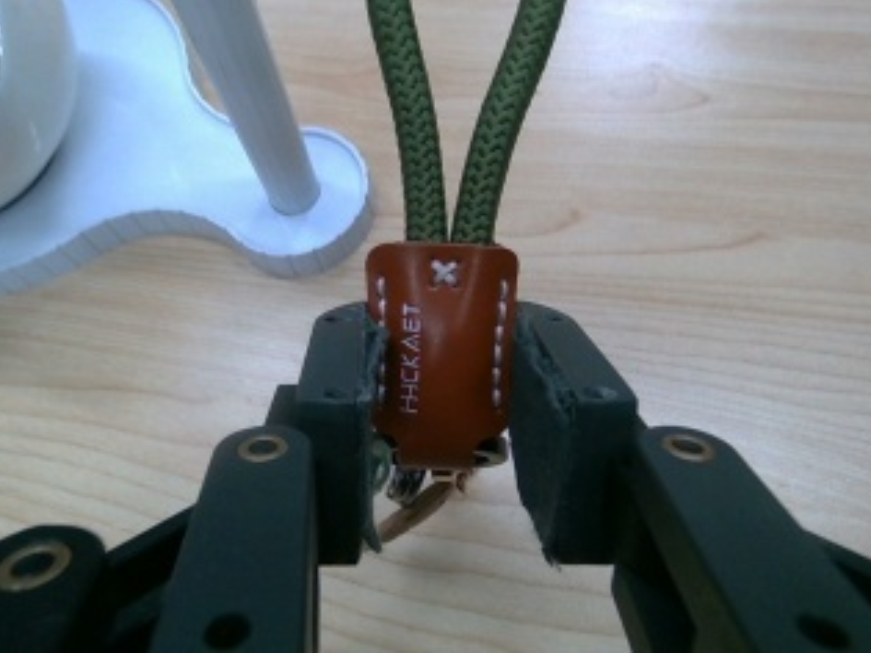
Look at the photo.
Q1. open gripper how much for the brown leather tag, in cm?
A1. 1.8

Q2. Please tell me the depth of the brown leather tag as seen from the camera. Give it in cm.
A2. 8.0

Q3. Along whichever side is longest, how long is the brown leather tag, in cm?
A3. 3.1

